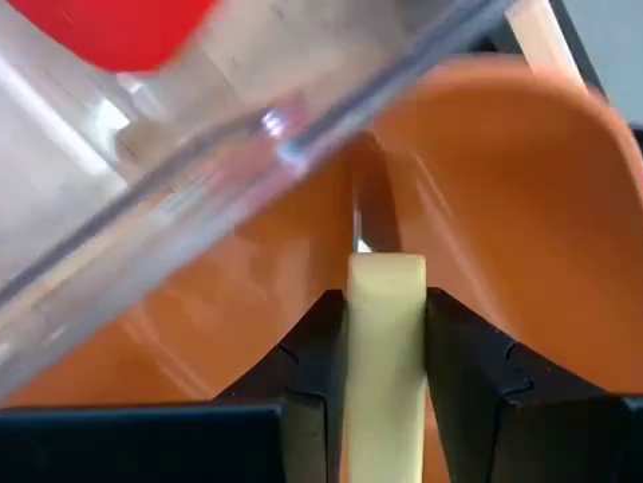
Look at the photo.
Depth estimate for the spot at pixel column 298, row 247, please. 5.8 inches
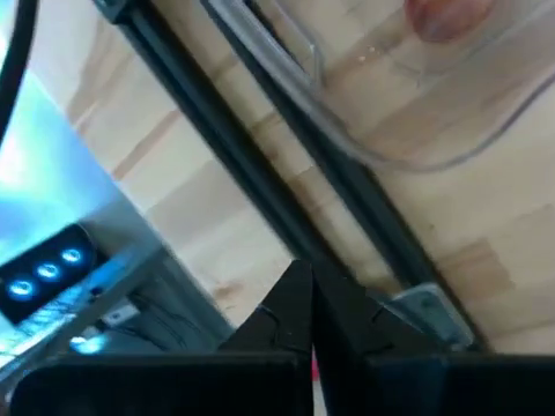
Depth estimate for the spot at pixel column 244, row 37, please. 8.7 inches
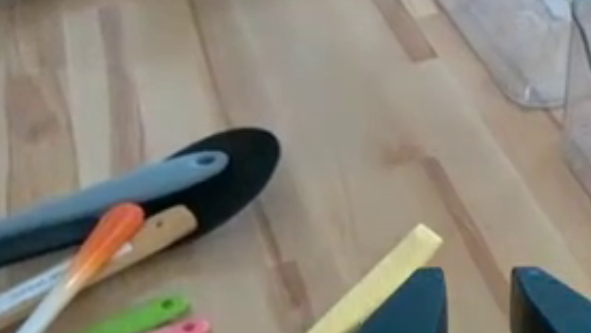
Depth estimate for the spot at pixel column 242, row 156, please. 17.0 inches
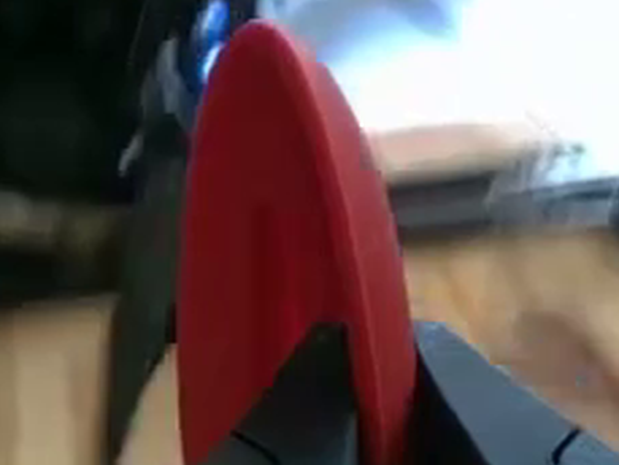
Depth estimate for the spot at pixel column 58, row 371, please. 22.0 inches
